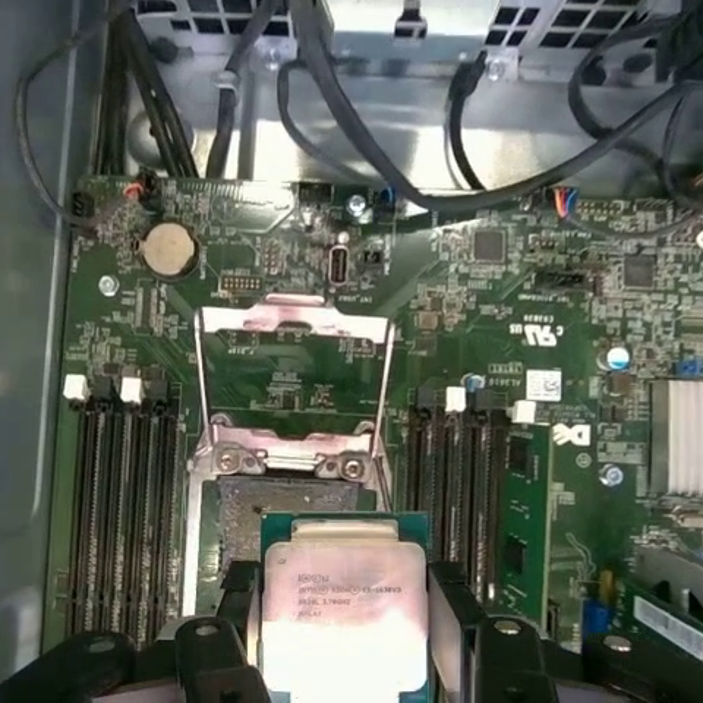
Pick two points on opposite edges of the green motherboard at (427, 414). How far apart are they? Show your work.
Real span ≈ 22.6 cm
Opposite edges: (59, 413), (655, 416)
Span in pixels = √((655 - 59)² + (416 - 413)²) = 596 px
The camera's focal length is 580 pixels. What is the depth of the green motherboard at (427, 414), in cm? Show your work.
Distance = focal length × real span / span in pixels = 580 × 22.6 / 596 = 22.0 cm
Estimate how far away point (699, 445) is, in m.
0.209
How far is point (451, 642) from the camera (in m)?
0.123
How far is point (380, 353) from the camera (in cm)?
22.1
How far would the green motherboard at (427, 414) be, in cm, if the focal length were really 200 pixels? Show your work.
Distance = focal length × real span / span in pixels = 200 × 22.6 / 596 = 7.6 cm
